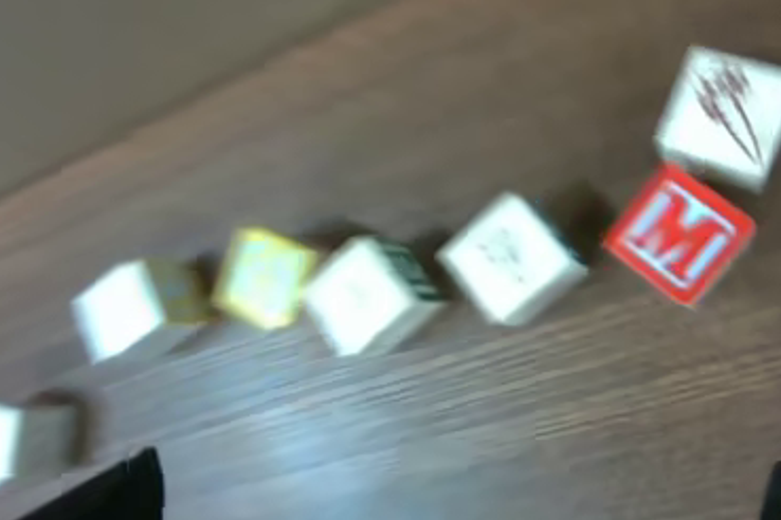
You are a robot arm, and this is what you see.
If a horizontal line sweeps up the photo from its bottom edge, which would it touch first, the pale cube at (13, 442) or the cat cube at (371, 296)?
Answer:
The pale cube
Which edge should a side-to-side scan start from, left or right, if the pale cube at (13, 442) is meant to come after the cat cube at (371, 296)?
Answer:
Right
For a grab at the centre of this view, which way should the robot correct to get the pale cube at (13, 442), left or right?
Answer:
Left
